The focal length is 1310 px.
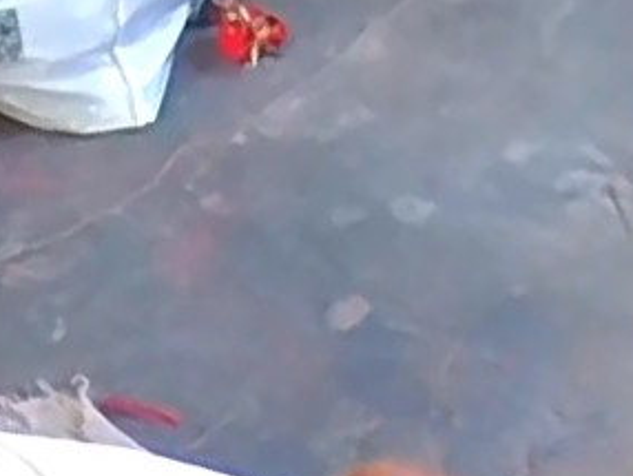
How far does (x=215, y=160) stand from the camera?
95.1cm

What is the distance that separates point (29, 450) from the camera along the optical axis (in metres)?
0.580

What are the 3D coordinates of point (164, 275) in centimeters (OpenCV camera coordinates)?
(-10.1, 2.5, 87.5)

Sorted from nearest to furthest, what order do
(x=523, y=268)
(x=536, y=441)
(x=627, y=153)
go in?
(x=536, y=441) → (x=523, y=268) → (x=627, y=153)

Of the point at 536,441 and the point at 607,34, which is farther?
the point at 607,34

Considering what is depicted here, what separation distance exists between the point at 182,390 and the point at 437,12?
43.6 cm

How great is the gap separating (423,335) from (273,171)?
0.182m

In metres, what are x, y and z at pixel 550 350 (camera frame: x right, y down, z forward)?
(0.147, 0.071, 0.828)

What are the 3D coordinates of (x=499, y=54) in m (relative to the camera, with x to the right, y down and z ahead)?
(0.149, -0.150, 1.066)

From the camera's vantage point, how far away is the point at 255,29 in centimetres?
102.9

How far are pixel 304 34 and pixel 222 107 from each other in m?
0.113

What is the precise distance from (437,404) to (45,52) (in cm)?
38.1

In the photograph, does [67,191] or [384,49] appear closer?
[67,191]

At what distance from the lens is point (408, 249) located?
89.5 centimetres

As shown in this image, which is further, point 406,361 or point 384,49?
point 384,49

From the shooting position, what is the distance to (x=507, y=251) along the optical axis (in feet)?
2.943

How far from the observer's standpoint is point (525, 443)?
78.1 centimetres

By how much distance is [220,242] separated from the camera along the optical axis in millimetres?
903

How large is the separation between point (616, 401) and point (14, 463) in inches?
15.10

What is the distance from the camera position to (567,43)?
3.524 feet

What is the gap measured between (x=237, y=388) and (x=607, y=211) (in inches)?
11.95

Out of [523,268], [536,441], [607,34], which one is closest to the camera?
[536,441]

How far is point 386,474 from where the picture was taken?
0.318 meters
